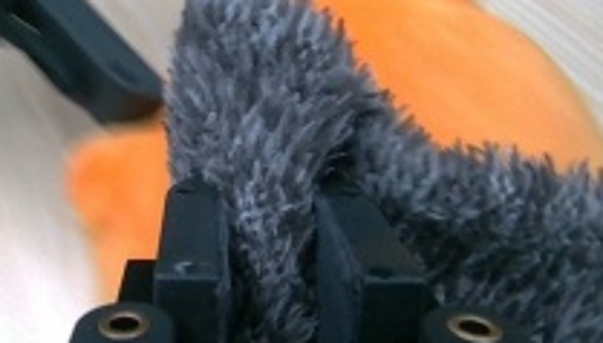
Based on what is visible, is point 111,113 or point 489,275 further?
point 111,113

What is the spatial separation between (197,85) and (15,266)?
167 millimetres

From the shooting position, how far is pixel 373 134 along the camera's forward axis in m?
0.103

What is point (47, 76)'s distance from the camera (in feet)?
0.477

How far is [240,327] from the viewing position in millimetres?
86

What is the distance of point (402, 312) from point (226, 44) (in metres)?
0.050

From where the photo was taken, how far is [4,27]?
5.35 inches

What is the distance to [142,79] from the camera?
13.1 centimetres

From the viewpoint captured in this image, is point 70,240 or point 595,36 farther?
point 595,36

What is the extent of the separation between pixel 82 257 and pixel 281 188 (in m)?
0.165

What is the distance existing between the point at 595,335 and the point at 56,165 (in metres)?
0.221

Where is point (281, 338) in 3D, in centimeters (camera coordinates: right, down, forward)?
(-0.3, 2.3, 8.6)

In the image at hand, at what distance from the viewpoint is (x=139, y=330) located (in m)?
0.064

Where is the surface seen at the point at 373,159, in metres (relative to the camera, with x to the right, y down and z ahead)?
(0.011, -0.002, 0.102)

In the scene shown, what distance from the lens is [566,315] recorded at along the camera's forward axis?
10.0 centimetres

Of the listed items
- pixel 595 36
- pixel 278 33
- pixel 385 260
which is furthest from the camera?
pixel 595 36

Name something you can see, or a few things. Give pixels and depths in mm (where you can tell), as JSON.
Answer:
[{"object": "orange toy", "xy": [454, 50]}, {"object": "grey cloth", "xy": [281, 105], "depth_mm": 96}]

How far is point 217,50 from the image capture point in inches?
3.91
